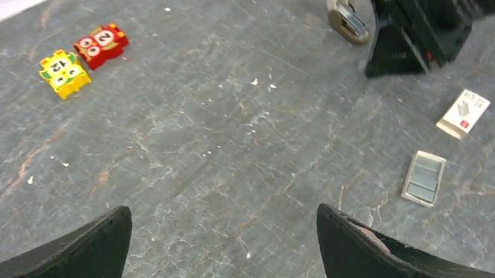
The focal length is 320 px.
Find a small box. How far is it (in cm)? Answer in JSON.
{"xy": [457, 122], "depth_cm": 36.0}
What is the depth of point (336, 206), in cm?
35.2
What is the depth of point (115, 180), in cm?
39.2
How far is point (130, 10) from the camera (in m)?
0.512
